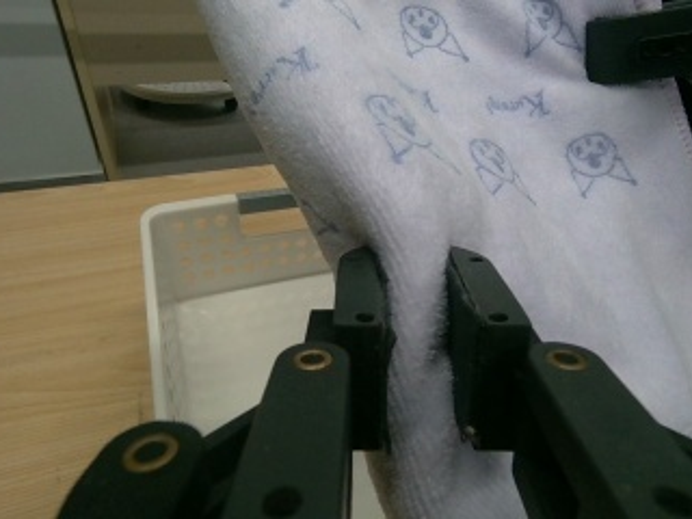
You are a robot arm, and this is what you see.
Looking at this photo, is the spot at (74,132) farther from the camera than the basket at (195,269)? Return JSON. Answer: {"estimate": true}
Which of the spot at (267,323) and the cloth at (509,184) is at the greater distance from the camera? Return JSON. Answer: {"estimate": "spot at (267,323)"}
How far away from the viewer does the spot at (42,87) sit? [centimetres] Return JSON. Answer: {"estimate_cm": 118.4}
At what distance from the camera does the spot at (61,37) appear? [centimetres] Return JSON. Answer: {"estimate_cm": 114.0}
